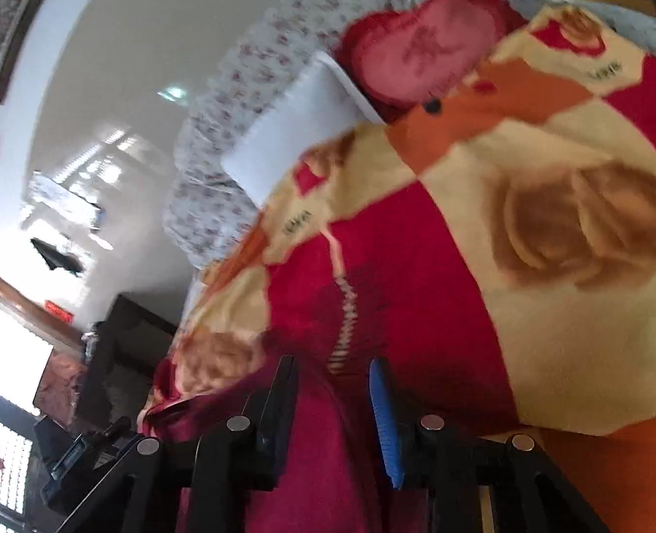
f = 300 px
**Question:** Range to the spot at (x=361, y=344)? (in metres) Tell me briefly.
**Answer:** Its depth is about 0.265 meters.

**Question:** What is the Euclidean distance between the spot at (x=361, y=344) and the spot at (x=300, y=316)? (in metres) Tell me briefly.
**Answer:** About 0.121 meters, straight-line.

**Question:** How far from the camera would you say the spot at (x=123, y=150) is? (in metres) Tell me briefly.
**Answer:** About 1.047 meters.

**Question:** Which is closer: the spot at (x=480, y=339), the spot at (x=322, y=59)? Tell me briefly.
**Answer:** It's the spot at (x=480, y=339).

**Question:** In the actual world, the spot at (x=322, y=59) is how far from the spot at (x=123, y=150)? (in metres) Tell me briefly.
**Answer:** It comes to 0.995 meters.

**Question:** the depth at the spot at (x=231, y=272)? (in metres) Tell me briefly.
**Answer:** 0.481 meters.

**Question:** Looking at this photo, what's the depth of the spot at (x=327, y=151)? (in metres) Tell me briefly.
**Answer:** Around 0.445 meters.

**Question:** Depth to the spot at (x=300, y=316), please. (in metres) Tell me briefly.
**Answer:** I'd say 0.367 meters.

